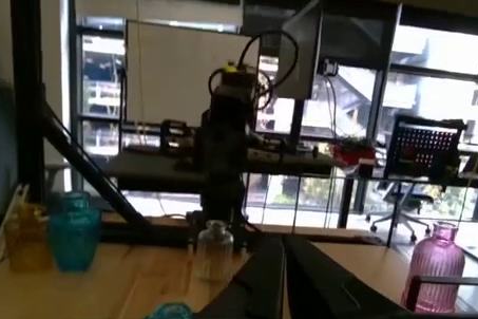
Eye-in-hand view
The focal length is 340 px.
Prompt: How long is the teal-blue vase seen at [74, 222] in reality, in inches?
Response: approx. 5.1 inches

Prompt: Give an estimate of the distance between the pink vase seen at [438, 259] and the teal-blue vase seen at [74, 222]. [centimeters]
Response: approx. 53.0 centimeters

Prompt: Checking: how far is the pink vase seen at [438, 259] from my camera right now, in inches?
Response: approx. 16.7 inches

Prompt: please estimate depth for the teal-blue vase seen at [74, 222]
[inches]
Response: approx. 21.3 inches

